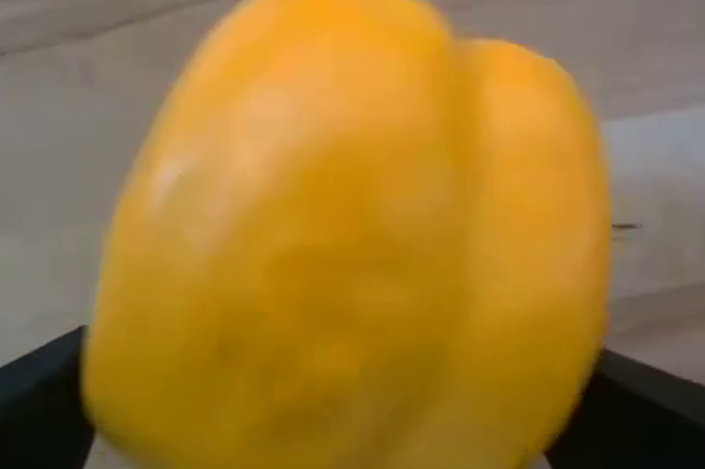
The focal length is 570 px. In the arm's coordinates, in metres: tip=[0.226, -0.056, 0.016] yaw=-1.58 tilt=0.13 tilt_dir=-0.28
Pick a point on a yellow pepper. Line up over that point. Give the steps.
Yellow pepper: pixel (350, 306)
Spot straight below the gripper: (327, 358)
Error right in the picture ~ -0.001 m
Error up in the picture ~ 0.021 m
Picture right, in the arm's axes = (cos(yaw), sin(yaw)) = (cos(-1.58), sin(-1.58)) = (-0.009, -1.000)
Picture up, in the arm's axes = (-sin(yaw), cos(yaw)) = (1.000, -0.009)
Move = error right * picture right + error up * picture up = -0.001 * (-0.009, -1.000) + 0.021 * (1.000, -0.009) = (0.021, 0.001) m
Goal = tip + move = (0.226, -0.056) + (0.021, 0.001) = (0.247, -0.055) m
Distance to move = sqrt(0.021**2 + 0.001**2) = 0.021 m
Lined up already (within 0.02 m)? 0.021 >= 0.02, so no
